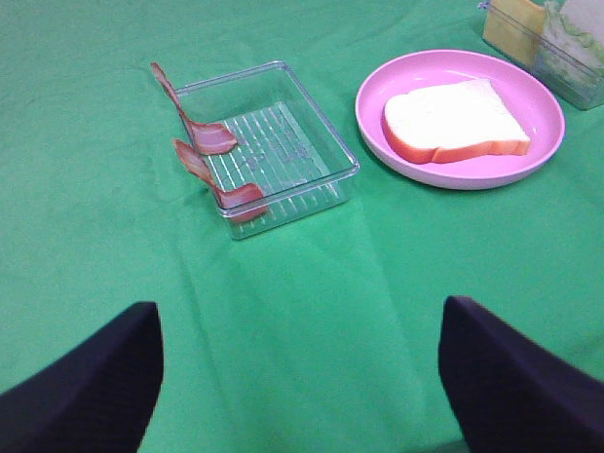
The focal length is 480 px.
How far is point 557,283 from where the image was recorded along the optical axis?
0.407 meters

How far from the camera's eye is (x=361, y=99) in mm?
524

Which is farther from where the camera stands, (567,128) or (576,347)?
(567,128)

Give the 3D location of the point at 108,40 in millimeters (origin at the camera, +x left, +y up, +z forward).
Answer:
(270, 260, 666)

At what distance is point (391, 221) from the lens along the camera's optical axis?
1.483 feet

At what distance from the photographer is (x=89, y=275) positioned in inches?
16.80

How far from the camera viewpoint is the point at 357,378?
1.191 feet

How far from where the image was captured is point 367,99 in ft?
1.752

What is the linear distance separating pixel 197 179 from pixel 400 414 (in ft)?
0.961

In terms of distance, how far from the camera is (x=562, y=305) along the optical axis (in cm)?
39.5

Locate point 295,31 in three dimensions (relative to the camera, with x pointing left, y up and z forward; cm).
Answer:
(0.9, 27.3, 66.6)

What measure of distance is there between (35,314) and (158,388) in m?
0.343

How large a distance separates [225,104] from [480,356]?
48.8 cm

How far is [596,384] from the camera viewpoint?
0.081m

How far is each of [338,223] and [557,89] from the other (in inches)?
12.78

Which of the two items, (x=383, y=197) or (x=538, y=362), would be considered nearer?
(x=538, y=362)

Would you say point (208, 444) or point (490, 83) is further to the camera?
point (490, 83)

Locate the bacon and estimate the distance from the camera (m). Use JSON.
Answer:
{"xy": [199, 125], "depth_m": 0.533}
